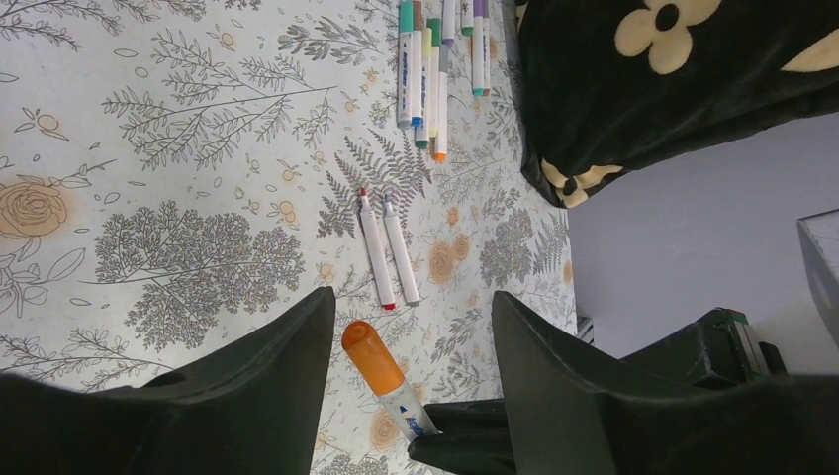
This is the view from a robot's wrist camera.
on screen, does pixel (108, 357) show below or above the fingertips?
Below.
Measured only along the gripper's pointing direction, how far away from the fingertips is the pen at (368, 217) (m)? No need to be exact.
0.17 m.
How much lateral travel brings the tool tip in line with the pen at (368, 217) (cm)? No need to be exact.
Left 4 cm.
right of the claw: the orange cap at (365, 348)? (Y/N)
N.
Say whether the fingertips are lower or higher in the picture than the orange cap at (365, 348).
Higher.
